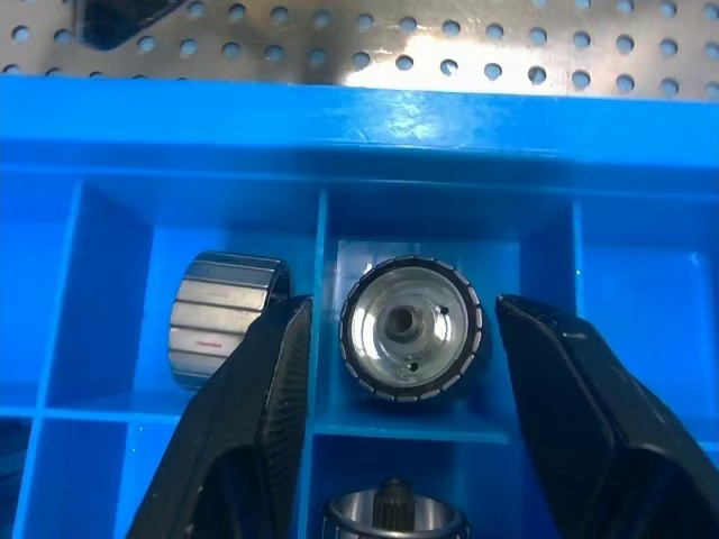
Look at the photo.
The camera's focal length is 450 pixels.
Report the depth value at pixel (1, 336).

The depth is 127mm.

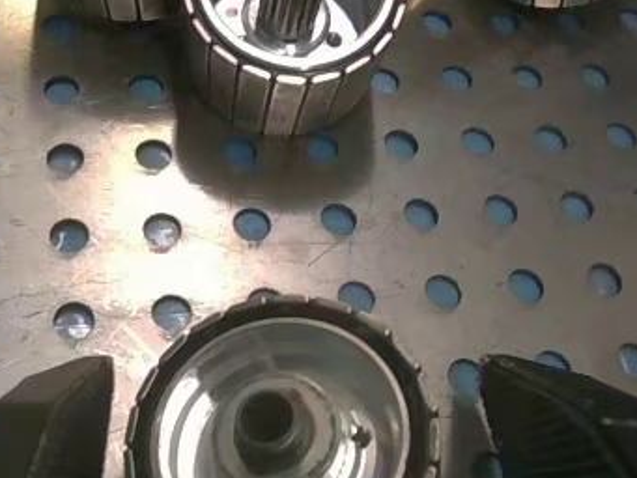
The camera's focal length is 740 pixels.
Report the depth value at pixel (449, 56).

The depth is 154mm.

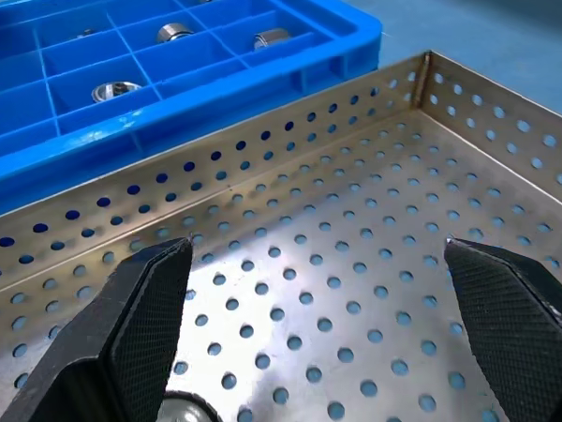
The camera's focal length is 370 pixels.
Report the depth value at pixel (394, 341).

The depth is 149mm.

